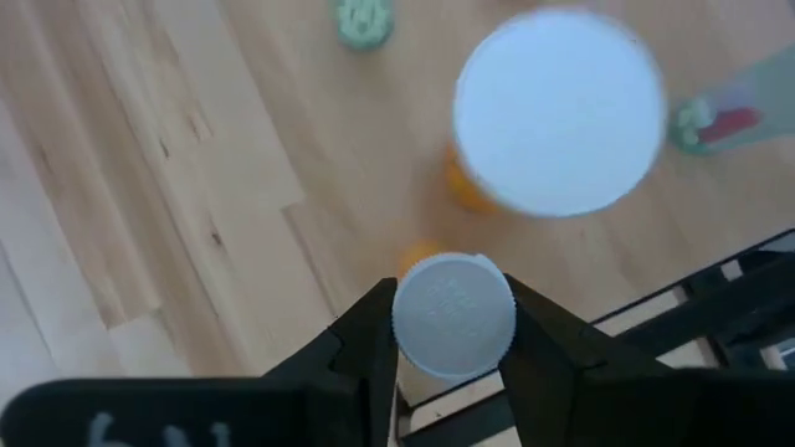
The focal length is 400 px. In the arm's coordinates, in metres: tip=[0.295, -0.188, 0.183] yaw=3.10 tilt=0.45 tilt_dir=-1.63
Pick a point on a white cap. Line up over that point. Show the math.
White cap: at (559, 107)
Spot straight below the gripper: (440, 294)
Gap right in the image ≈ 0.020 m
Gap up in the image ≈ 0.040 m
Image right, in the arm's axes = (cos(yaw), sin(yaw)) = (cos(3.10), sin(3.10)) = (-0.999, 0.042)
Image up, in the arm's axes = (-sin(yaw), cos(yaw)) = (-0.042, -0.999)
Move = gap right × image right + gap up × image up = 0.020 × (-0.999, 0.042) + 0.040 × (-0.042, -0.999) = (-0.022, -0.039) m
Target = tip + move = (0.295, -0.188) + (-0.022, -0.039) = (0.273, -0.227) m
Distance to move = √((-0.022)² + (-0.039)²) = 0.045 m
Already lined up (within 0.02 m)? 0.045 ≥ 0.02, so no
